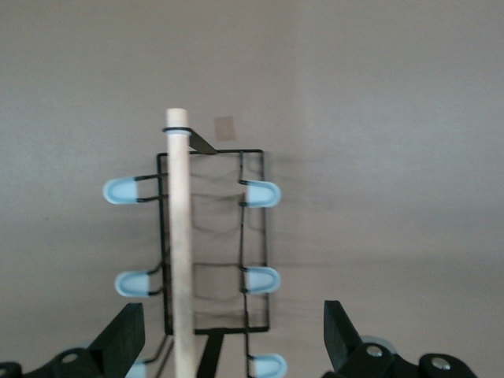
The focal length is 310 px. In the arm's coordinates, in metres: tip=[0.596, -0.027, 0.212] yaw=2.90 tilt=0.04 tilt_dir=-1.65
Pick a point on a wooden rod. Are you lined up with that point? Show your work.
Wooden rod: pixel (179, 236)
Where the gripper would land: (247, 233)
Error right in the picture ~ -0.040 m
Error up in the picture ~ 0.030 m
Picture right, in the arm's axes = (cos(yaw), sin(yaw)) = (cos(2.90), sin(2.90)) = (-0.971, 0.239)
Picture up, in the arm's axes = (-sin(yaw), cos(yaw)) = (-0.239, -0.971)
Move = error right * picture right + error up * picture up = -0.040 * (-0.971, 0.239) + 0.030 * (-0.239, -0.971) = (0.032, -0.039) m
Target = tip + move = (0.596, -0.027) + (0.032, -0.039) = (0.628, -0.066) m
Distance to move = sqrt(0.032**2 + (-0.039)**2) = 0.050 m
Lined up (within 0.02 m)? 0.050 >= 0.02, so no
